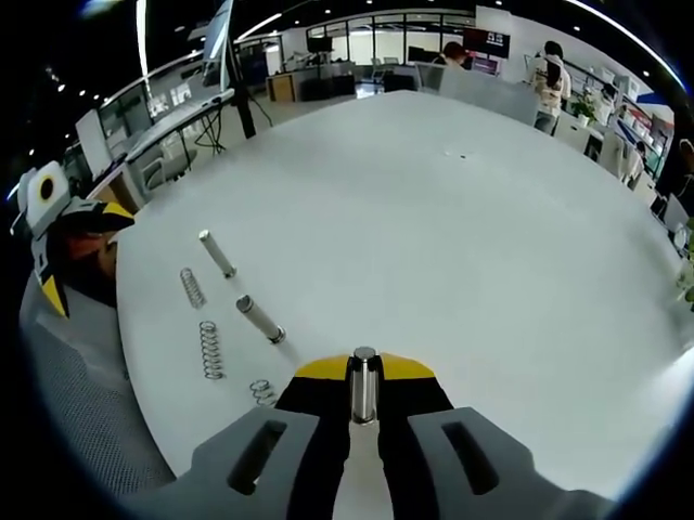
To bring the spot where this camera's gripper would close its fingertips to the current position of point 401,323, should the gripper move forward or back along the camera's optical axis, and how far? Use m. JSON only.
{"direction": "forward", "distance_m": 0.049}

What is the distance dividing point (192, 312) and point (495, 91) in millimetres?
1191

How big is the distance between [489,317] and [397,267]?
0.321 feet

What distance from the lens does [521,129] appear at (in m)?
0.556

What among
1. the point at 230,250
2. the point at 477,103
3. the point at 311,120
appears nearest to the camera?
the point at 230,250

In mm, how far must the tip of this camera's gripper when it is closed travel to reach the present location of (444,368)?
68

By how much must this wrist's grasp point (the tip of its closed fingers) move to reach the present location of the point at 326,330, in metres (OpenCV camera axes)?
(-0.027, -0.002, 0.049)

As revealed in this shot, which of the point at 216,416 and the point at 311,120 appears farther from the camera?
the point at 311,120

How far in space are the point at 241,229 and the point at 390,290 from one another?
20.0 cm

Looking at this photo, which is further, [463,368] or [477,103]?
[477,103]

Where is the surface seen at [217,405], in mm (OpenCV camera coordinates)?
(-112, 121, 130)

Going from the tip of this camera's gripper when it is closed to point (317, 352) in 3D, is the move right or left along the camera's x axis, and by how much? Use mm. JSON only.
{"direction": "left", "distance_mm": 34}

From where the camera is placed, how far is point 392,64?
12.396ft

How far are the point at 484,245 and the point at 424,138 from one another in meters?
0.312

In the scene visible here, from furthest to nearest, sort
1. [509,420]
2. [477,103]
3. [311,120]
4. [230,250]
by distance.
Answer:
[477,103] > [311,120] > [230,250] > [509,420]

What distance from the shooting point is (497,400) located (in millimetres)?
123

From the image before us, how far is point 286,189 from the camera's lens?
31.5 cm

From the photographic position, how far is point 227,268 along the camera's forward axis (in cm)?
20.9

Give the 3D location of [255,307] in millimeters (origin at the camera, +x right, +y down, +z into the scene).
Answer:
(-64, 32, 133)

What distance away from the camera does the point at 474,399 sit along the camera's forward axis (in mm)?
127

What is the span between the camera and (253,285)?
208 millimetres

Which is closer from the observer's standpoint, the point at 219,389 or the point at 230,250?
the point at 219,389

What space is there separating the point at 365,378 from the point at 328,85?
211.93 inches

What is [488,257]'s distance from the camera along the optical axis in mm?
212

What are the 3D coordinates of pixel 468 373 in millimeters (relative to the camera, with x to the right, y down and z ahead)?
(85, 88, 142)

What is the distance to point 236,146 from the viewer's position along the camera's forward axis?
1.590 ft

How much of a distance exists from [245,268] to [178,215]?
0.230 meters
